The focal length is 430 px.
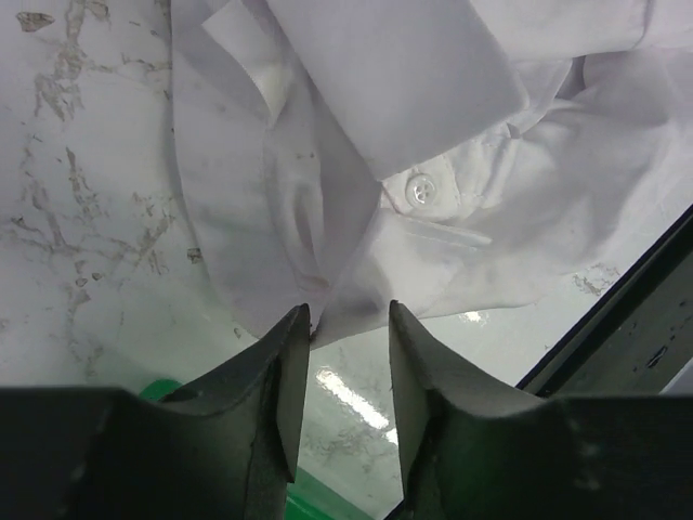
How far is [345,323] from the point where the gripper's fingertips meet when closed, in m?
0.004

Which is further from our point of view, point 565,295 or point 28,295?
point 565,295

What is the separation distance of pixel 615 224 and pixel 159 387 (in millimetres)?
219

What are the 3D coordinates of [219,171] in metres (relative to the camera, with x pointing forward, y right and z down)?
(0.153, -0.048, -0.033)

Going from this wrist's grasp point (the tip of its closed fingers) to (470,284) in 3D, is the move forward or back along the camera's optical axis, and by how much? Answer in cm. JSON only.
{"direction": "forward", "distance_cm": 4.6}

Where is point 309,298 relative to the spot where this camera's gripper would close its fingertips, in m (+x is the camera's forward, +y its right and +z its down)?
(0.025, -0.016, -0.003)

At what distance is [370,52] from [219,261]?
0.333 ft

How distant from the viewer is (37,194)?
14.3 cm

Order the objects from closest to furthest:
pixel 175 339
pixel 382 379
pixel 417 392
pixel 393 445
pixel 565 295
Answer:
1. pixel 417 392
2. pixel 175 339
3. pixel 382 379
4. pixel 393 445
5. pixel 565 295

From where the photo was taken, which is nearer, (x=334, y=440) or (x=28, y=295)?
(x=28, y=295)

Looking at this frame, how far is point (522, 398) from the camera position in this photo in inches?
2.78

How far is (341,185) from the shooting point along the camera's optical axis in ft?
0.458

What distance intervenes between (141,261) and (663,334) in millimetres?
390

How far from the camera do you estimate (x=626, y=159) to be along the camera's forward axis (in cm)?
19.4

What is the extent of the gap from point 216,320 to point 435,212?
10.6 centimetres

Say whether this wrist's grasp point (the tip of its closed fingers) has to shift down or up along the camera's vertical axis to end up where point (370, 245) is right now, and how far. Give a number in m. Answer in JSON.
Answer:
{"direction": "up", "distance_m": 0.024}

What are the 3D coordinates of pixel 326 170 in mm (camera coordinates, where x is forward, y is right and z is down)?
(143, -9, -31)

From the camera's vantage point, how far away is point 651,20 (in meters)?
0.173

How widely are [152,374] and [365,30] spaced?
157 mm

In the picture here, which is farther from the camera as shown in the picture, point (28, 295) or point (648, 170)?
point (648, 170)

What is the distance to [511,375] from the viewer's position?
28.7 cm

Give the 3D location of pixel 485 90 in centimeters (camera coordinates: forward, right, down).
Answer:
(9.7, 3.1, -3.9)

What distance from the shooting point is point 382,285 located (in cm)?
14.2

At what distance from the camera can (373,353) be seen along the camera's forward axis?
0.228 metres

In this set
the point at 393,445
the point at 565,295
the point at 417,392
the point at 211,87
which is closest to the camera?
the point at 417,392

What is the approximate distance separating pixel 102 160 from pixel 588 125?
0.212 metres

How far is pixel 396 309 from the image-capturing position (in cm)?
13.2
